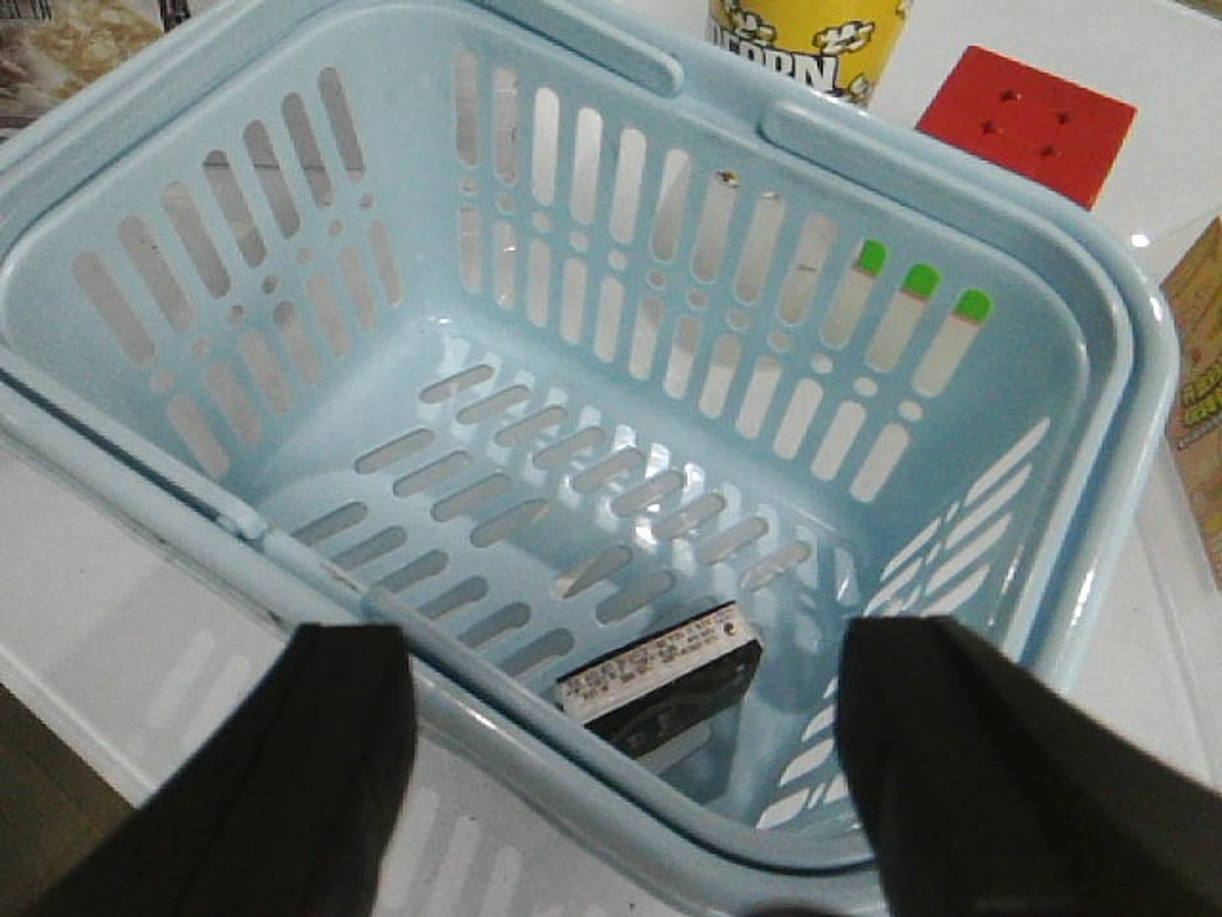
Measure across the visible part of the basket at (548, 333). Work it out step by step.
True size ≈ 30.7 cm
Edge pixels: (155, 49), (1053, 681)
Size in the image = √((1053 - 155)² + (681 - 49)²) = 1098 px
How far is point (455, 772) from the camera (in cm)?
36.9
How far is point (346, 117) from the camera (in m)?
0.36
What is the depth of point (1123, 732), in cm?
39.3
